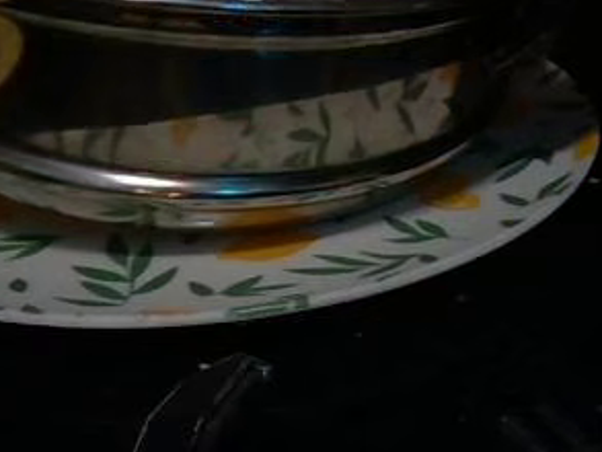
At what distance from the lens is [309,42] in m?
0.159

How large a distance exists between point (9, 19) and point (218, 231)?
0.195 feet

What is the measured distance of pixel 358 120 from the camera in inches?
6.97

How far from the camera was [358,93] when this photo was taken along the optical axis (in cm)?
17.2

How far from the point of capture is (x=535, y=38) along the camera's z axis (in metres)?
0.202

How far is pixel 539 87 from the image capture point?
248 mm

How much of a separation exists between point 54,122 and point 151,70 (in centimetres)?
2.2

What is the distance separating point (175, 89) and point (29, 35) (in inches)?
1.02

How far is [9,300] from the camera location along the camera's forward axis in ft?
0.538

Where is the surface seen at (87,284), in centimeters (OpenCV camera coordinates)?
(-4.2, 1.2, 17.2)

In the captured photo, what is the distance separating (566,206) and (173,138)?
10.0 cm

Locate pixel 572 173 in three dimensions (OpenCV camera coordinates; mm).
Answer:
(70, -14, 209)

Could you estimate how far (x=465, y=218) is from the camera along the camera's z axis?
0.641 feet

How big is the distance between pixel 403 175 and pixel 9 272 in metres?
0.086

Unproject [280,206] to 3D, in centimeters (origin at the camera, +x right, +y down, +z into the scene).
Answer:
(-0.4, -0.4, 18.1)

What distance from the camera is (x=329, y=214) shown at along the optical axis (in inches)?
7.62

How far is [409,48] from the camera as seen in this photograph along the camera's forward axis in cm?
17.1

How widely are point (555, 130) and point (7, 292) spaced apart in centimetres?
14.6
